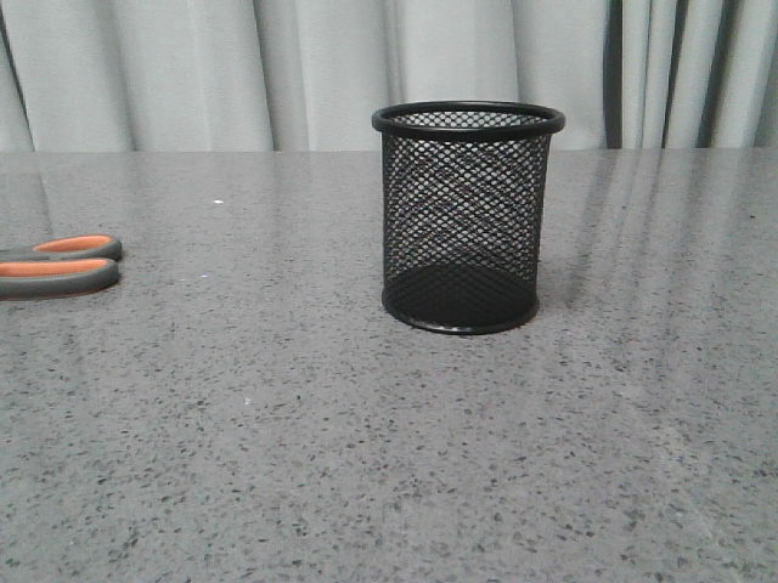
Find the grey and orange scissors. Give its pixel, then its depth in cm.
(80, 264), 34.5 cm
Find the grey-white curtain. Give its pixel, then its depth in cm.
(77, 75), 63.8 cm
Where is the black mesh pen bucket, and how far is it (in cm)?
(463, 215), 25.9 cm
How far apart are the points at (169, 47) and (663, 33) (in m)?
0.54
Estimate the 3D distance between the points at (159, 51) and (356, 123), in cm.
23.9
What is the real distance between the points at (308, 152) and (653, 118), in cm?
39.7
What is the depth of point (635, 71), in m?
0.66
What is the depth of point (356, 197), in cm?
69.5
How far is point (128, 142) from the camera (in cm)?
67.6
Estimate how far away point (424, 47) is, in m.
0.64
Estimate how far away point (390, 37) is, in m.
0.69
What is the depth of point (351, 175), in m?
0.69
